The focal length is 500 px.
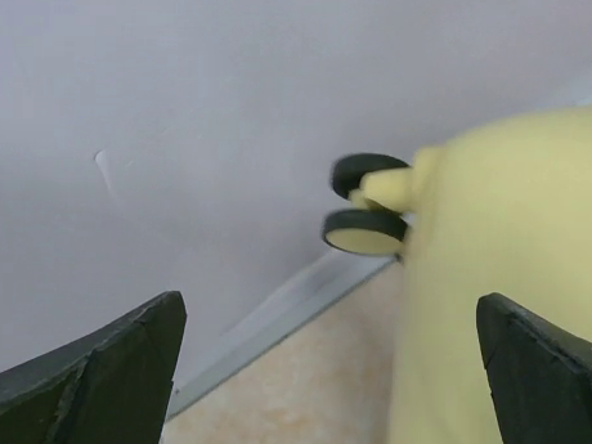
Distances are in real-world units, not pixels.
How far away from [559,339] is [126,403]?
9.4 centimetres

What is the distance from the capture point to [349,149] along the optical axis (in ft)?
1.312

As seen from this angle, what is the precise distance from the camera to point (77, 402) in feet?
0.295

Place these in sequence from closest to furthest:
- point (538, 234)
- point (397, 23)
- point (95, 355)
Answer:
point (95, 355) < point (538, 234) < point (397, 23)

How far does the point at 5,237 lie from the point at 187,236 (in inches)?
4.74

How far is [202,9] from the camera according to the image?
274mm

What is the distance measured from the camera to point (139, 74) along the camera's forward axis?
287mm

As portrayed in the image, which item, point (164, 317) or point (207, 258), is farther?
point (207, 258)

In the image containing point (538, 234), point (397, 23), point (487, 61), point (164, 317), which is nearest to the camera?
point (164, 317)

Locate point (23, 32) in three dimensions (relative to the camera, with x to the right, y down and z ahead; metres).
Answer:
(-0.129, -0.090, 0.249)

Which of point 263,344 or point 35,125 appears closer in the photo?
point 35,125

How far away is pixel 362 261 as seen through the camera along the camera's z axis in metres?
0.493

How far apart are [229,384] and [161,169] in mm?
266

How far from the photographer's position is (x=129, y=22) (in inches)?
10.41

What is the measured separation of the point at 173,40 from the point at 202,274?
0.699 feet

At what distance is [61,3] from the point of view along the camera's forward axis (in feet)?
0.808

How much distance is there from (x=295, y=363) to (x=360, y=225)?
0.831ft

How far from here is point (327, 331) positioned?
1.588ft

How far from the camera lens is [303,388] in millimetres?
471

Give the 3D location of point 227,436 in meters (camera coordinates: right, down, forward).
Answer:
(-0.067, 0.211, 0.488)

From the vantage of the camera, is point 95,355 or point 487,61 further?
point 487,61

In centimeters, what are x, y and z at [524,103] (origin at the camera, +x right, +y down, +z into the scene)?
(20.6, -10.7, 44.3)

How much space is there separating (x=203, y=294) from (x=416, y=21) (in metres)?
0.284
